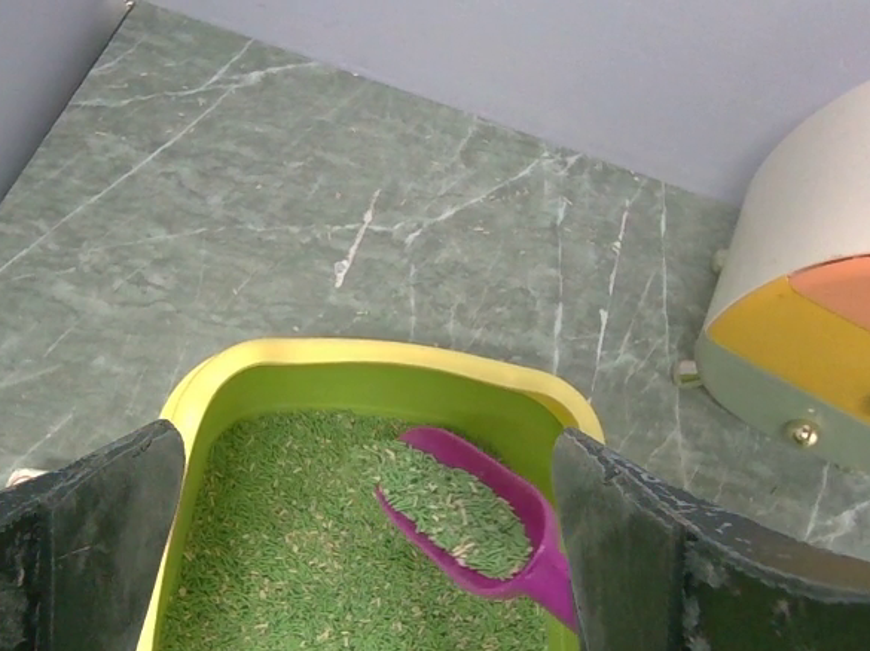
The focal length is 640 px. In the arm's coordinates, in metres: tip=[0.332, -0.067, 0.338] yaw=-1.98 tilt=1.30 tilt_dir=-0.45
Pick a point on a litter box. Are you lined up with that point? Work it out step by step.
Litter box: at (501, 402)
Spot straight below the gripper: (308, 566)
Error right in the picture ≈ 0.108 m
Error up in the picture ≈ 0.093 m
Picture right, in the arm's axes = (cos(yaw), sin(yaw)) = (cos(-1.98), sin(-1.98)) = (-0.398, -0.917)
Picture up, in the arm's axes = (-sin(yaw), cos(yaw)) = (0.917, -0.398)
Move = error right · picture right + error up · picture up = 0.108 · (-0.398, -0.917) + 0.093 · (0.917, -0.398) = (0.042, -0.136) m
Goal = tip + move = (0.332, -0.067) + (0.042, -0.136) = (0.374, -0.203) m
Length of the move = √(0.042² + (-0.136)²) = 0.142 m
Lined up (within 0.02 m)? 0.142 ≥ 0.02, so no
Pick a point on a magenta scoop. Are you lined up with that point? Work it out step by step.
Magenta scoop: at (540, 580)
Spot straight below the gripper: (308, 566)
Error right in the picture ≈ 0.093 m
Error up in the picture ≈ -0.019 m
Picture right, in the arm's axes = (cos(yaw), sin(yaw)) = (cos(-1.98), sin(-1.98)) = (-0.398, -0.917)
Picture up, in the arm's axes = (-sin(yaw), cos(yaw)) = (0.917, -0.398)
Move = error right · picture right + error up · picture up = 0.093 · (-0.398, -0.917) + (-0.019) · (0.917, -0.398) = (-0.054, -0.078) m
Goal = tip + move = (0.332, -0.067) + (-0.054, -0.078) = (0.278, -0.145) m
Length of the move = √((-0.054)² + (-0.078)²) = 0.095 m
Lined up (within 0.02 m)? 0.095 ≥ 0.02, so no
